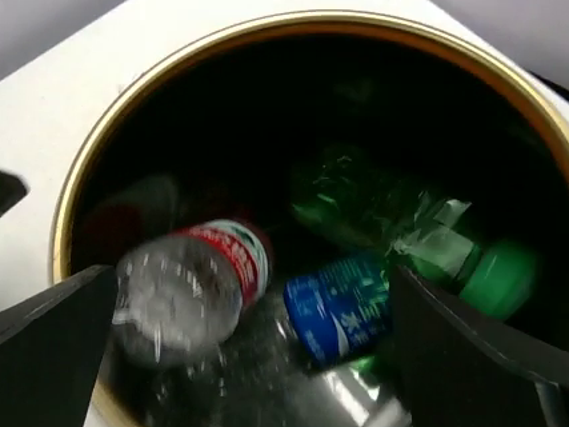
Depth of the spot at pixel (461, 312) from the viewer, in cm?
About 10.6 cm
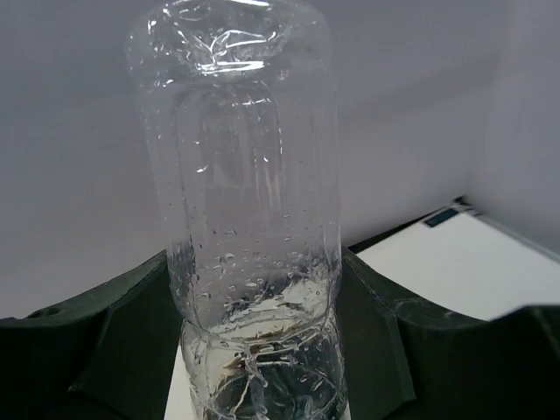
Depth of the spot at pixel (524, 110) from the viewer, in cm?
About 72.7 cm
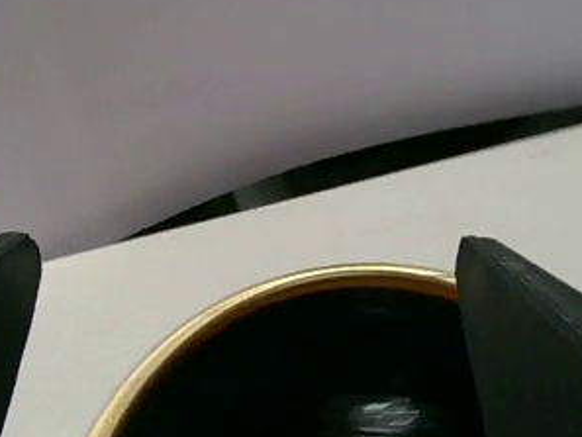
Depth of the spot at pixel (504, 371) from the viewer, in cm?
About 12.4 cm
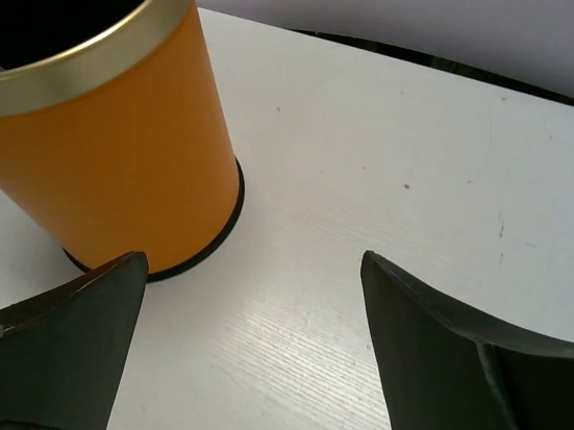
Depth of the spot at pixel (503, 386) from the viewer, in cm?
About 6.1 cm
